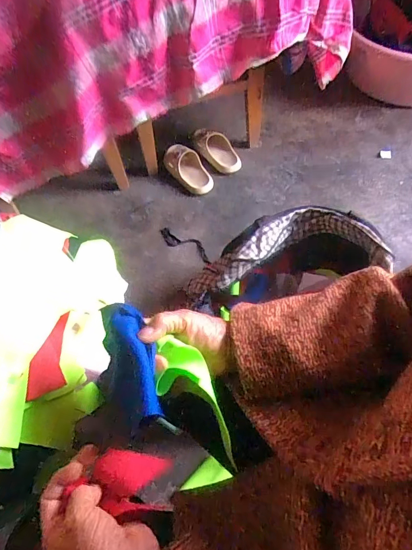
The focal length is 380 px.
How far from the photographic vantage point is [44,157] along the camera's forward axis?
98.2 centimetres

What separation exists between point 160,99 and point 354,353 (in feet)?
2.52

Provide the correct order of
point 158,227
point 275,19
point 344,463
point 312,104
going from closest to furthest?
1. point 344,463
2. point 275,19
3. point 158,227
4. point 312,104

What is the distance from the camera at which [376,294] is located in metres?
0.36

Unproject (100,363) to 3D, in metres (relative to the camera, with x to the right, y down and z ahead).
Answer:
(-0.124, 0.104, 0.447)

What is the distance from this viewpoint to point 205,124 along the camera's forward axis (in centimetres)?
120.5

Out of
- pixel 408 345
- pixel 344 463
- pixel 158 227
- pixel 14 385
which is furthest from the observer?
pixel 158 227

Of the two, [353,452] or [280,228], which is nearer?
[353,452]

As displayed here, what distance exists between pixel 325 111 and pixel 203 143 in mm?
424

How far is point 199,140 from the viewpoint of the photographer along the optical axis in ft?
3.96

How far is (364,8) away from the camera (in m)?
1.35

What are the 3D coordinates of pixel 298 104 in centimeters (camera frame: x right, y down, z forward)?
(29.1, -53.7, 119.7)

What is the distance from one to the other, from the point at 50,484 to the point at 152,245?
0.78 m

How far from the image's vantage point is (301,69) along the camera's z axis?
1011 millimetres

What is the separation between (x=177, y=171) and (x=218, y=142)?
0.528ft

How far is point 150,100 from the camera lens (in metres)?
0.89

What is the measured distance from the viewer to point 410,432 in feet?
0.71

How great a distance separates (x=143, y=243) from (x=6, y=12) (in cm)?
57.9

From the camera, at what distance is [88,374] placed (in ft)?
1.44

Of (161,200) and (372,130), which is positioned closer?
(161,200)

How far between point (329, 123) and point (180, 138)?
49.7cm

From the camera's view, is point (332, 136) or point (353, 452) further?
point (332, 136)

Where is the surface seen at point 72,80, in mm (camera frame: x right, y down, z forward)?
(-291, -425, 830)
